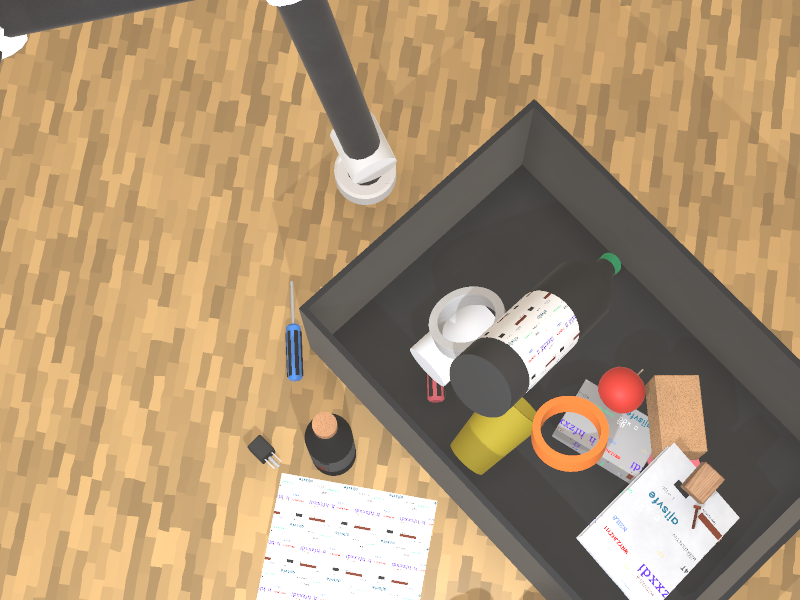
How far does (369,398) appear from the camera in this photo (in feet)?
6.456

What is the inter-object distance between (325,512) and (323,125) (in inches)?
21.42

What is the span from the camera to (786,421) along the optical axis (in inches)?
80.29

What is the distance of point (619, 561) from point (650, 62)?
74.5cm

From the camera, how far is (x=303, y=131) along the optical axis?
217.0cm

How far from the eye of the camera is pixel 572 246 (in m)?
2.123

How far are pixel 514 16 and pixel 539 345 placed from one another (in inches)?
23.30

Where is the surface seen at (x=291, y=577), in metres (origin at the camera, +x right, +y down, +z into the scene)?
(-0.142, 0.363, 2.017)

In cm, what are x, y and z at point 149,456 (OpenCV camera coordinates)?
(-33.5, 20.9, 205.8)

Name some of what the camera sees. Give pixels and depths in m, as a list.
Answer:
- box (676, 414): 1.949 m
- cup (493, 436): 1.965 m

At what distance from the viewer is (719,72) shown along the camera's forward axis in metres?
2.188

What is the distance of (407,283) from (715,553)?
0.545 meters

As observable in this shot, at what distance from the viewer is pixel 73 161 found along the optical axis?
216.2 cm

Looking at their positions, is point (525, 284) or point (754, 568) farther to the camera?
point (525, 284)

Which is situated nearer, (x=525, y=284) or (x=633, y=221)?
(x=633, y=221)

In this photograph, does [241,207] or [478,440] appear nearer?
[478,440]

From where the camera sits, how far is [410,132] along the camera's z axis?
7.116ft

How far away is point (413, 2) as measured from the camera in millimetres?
2218
